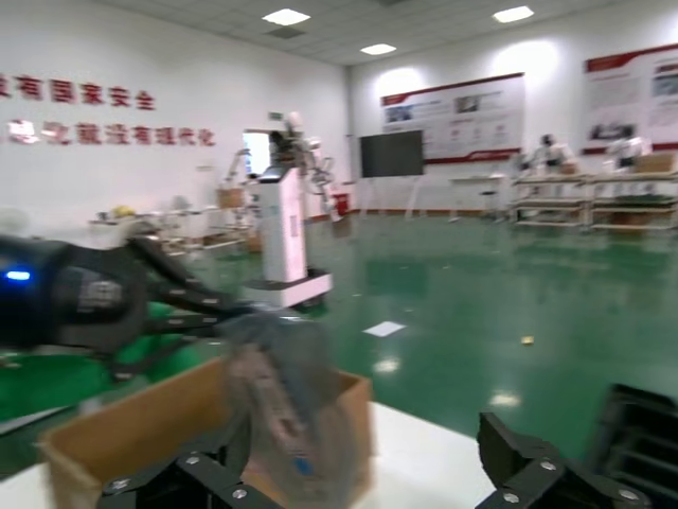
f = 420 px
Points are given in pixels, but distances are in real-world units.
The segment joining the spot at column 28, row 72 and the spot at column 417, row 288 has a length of 4.81 meters.
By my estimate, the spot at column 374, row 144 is 6.87 meters from the camera.
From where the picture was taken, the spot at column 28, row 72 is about 4.53 meters away.
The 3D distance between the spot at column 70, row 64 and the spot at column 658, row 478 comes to 6.11 meters.
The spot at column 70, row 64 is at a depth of 4.78 meters.
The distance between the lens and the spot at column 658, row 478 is 0.40 meters.
